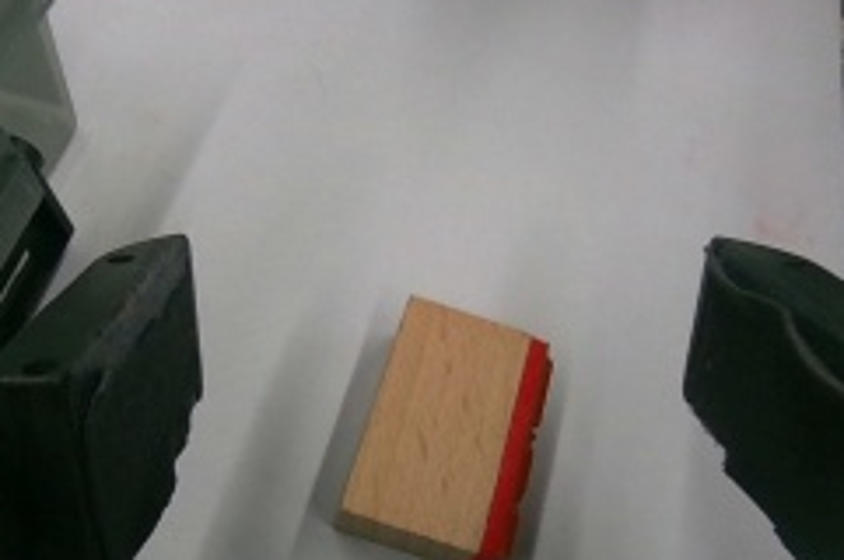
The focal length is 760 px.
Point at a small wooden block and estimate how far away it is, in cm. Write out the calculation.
Pixel: (446, 435)
Opposite edges: (417, 551), (490, 321)
Apparent span = √((490 − 417)² + (551 − 321)²) = 241 px
Real span ≈ 3.6 cm
Distance from the camera = focal length × real span / apparent span = 760 × 3.6 / 241 = 11.4 cm
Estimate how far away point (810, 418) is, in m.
0.08
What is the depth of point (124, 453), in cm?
7.8
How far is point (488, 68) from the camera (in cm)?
16.4
